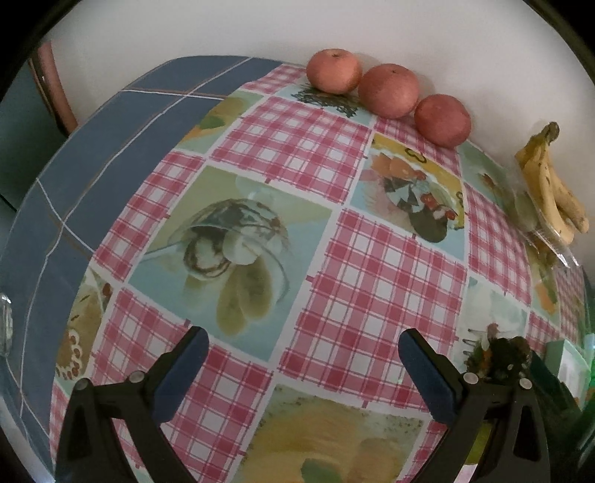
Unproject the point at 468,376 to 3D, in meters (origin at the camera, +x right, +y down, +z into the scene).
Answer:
(0.062, 0.043, 0.060)

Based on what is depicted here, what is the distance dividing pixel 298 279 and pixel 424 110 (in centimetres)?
24.9

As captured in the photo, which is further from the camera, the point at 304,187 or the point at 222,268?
the point at 304,187

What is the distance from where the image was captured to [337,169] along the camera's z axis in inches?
7.05

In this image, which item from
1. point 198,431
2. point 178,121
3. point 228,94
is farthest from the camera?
point 228,94

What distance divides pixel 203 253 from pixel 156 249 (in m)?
0.038

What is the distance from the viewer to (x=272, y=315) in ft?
0.445

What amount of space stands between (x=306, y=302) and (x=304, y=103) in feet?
0.721

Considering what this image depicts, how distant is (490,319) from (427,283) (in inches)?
3.27

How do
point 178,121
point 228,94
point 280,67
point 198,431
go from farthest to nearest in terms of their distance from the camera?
point 280,67, point 228,94, point 178,121, point 198,431

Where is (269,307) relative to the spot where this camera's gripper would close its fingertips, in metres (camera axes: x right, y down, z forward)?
(-0.019, -0.006, 0.007)

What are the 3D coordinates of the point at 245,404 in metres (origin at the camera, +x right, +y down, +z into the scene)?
(-0.033, 0.086, 0.114)

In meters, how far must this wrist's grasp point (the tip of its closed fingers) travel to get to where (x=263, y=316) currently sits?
0.023

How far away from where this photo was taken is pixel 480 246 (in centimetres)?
17.2

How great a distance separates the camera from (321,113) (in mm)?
211

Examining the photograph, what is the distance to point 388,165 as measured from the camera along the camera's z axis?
18.9cm

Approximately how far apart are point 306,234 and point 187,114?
204 millimetres

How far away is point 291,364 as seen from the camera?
0.415 ft

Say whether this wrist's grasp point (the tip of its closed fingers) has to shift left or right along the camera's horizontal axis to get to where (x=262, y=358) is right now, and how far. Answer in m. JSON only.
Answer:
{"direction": "left", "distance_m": 0.023}

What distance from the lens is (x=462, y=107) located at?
0.182 metres

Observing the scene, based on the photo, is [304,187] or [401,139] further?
[401,139]

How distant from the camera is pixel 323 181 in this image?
173mm

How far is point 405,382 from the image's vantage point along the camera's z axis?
128 millimetres

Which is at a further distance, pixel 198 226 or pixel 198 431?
pixel 198 226

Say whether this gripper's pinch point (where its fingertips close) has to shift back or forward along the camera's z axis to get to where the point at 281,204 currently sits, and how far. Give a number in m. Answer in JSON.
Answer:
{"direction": "forward", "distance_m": 0.033}

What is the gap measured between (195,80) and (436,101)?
33.1 centimetres

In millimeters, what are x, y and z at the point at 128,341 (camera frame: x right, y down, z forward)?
(-117, 54, 115)
